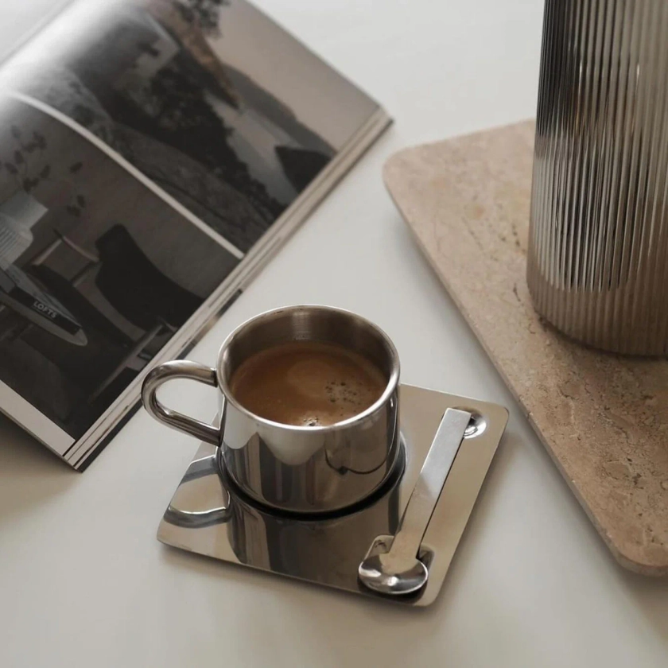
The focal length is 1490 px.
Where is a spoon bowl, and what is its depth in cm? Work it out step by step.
Location: (392, 577)
Opposite edges: (357, 572), (426, 580)
Span in pixels = √((426 − 357)² + (580 − 572)²) = 69 px
Real span ≈ 2.5 cm
Depth = focal length × real span ÷ span in pixels = 1490 × 2.5 ÷ 69 = 54.0 cm
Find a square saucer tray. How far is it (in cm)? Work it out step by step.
Location: (351, 530)
Opposite edges: (160, 540), (487, 471)
Span in pixels = √((487 − 160)² + (540 − 471)²) = 334 px
Real span ≈ 12.6 cm
Depth = focal length × real span ÷ span in pixels = 1490 × 12.6 ÷ 334 = 56.2 cm
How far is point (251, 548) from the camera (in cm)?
55.3
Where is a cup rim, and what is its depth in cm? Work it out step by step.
Location: (298, 428)
Opposite edges: (215, 369), (398, 377)
Span in pixels = √((398 − 215)² + (377 − 369)²) = 183 px
Real span ≈ 6.6 cm
Depth = focal length × real span ÷ span in pixels = 1490 × 6.6 ÷ 183 = 53.7 cm
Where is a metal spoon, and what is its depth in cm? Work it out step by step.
Location: (416, 514)
Opposite edges: (384, 592), (460, 411)
Span in pixels = √((460 − 384)² + (592 − 411)²) = 196 px
Real span ≈ 7.3 cm
Depth = focal length × real span ÷ span in pixels = 1490 × 7.3 ÷ 196 = 55.5 cm
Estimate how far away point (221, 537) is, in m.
0.558
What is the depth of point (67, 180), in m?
0.660
